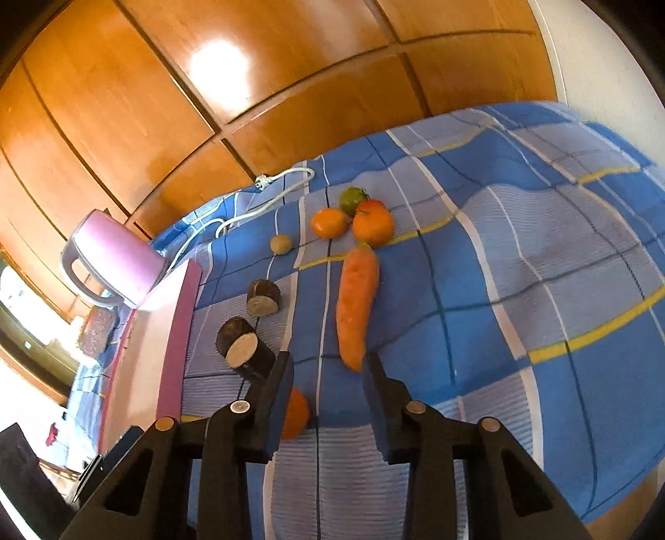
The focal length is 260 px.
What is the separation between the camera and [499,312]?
0.432ft

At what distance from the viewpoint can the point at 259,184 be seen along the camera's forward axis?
0.504m

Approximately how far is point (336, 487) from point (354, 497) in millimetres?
13

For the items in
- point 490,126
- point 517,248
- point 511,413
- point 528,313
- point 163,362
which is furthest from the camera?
point 490,126

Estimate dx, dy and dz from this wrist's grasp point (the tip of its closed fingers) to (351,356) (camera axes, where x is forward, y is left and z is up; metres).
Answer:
(0.032, -0.015, -0.006)

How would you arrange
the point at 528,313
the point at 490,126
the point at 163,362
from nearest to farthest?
the point at 528,313
the point at 163,362
the point at 490,126

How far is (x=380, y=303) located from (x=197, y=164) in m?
0.521

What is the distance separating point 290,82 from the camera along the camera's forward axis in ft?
1.163

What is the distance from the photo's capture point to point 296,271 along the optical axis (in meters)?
0.268

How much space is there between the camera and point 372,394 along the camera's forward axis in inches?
3.59

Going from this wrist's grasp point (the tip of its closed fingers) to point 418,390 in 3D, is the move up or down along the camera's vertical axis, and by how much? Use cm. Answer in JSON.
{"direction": "down", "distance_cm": 2.1}

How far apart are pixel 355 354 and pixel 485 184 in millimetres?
192

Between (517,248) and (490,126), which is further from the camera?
(490,126)

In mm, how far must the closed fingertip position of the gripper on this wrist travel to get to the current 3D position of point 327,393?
45

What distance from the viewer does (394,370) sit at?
5.76 inches

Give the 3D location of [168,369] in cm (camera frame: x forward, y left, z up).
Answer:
(22.3, 16.8, -8.5)

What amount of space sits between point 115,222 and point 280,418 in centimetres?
57.6

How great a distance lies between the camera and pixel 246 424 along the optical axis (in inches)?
2.81

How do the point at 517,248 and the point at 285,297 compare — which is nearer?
the point at 517,248

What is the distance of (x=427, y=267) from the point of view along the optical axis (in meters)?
0.189

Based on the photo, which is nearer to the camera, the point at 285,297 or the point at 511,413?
the point at 511,413

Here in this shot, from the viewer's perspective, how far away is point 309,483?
4.85 inches

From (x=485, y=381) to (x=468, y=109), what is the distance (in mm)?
476

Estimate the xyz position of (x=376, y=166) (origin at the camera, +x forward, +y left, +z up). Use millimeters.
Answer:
(333, -70, 177)

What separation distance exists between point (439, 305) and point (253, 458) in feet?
0.452

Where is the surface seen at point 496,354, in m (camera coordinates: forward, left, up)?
(0.119, -0.096, -0.036)

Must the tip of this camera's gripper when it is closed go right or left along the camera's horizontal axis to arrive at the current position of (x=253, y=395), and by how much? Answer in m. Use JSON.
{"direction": "left", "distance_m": 0.028}
